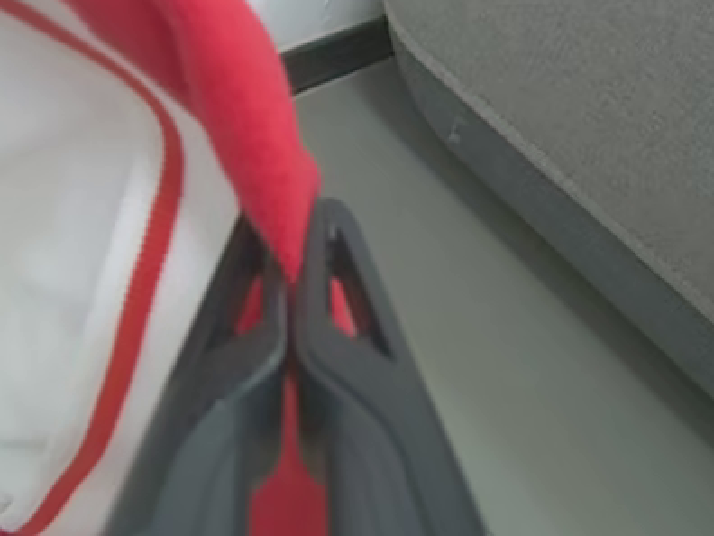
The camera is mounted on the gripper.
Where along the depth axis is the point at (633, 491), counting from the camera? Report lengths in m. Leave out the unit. 0.560
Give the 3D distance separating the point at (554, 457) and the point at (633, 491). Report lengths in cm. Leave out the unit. 5.2
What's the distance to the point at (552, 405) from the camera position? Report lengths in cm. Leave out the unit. 58.4
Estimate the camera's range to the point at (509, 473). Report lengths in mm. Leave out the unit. 547
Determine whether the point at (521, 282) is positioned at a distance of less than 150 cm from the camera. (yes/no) Yes
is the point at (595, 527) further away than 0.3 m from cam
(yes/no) Yes
